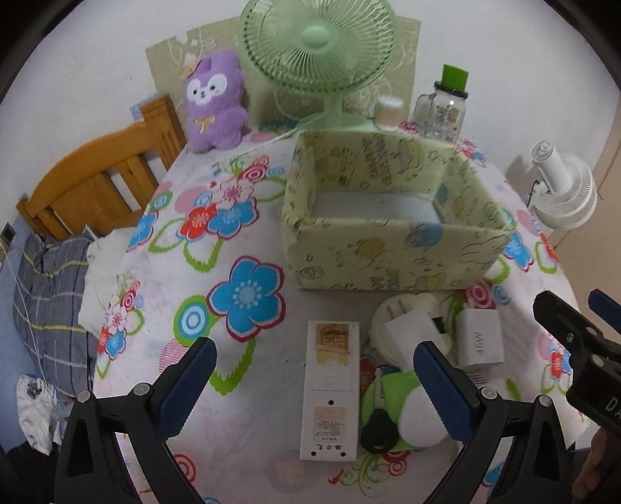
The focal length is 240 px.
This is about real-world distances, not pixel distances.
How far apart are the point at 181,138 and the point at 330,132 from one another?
17.02 inches

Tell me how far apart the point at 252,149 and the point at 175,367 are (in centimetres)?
42.9

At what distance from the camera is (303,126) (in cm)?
40.4

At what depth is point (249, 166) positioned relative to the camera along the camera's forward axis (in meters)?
0.375

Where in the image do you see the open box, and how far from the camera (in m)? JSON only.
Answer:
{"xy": [392, 252], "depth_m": 0.173}

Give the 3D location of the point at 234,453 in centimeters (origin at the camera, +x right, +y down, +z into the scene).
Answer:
(-7.0, 16.2, 15.7)

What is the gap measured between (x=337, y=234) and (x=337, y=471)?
19.4cm

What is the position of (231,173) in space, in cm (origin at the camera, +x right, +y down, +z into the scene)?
(-14.0, -16.8, 36.8)

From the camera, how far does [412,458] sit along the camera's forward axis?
5.84 inches

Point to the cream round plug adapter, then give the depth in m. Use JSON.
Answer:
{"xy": [384, 335], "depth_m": 0.195}

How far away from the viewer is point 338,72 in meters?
0.237

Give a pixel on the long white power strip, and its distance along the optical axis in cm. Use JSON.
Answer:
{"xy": [331, 392], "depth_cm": 17.1}

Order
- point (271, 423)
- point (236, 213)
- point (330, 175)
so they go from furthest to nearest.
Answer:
point (236, 213) > point (330, 175) > point (271, 423)

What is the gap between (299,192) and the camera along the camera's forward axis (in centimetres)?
19.6

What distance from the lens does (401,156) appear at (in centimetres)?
25.2

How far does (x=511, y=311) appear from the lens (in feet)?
0.698

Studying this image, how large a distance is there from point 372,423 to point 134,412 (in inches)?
6.73

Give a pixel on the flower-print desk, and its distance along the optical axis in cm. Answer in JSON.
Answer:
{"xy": [202, 279], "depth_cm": 25.5}

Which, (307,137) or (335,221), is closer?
(335,221)

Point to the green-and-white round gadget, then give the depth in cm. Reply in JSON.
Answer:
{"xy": [404, 411], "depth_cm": 15.4}

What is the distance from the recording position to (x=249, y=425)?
0.173 metres

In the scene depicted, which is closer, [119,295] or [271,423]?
[271,423]
